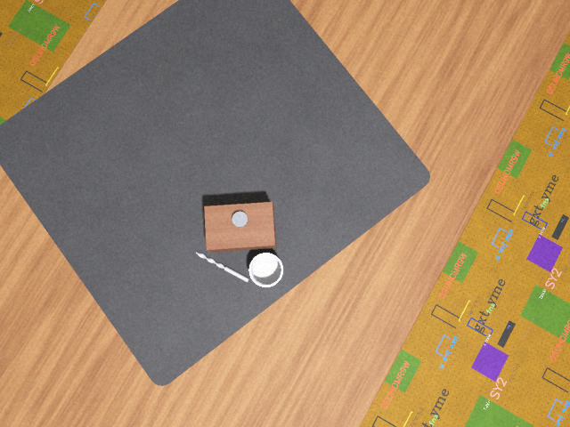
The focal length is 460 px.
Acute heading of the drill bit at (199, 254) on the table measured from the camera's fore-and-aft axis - 62 degrees
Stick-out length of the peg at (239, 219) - 0.7 cm
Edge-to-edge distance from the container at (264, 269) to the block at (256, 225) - 0.6 cm
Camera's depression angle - 83 degrees
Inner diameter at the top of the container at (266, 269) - 3.4 cm
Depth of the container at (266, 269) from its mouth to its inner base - 2.8 cm
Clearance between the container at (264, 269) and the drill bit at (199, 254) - 0.5 cm
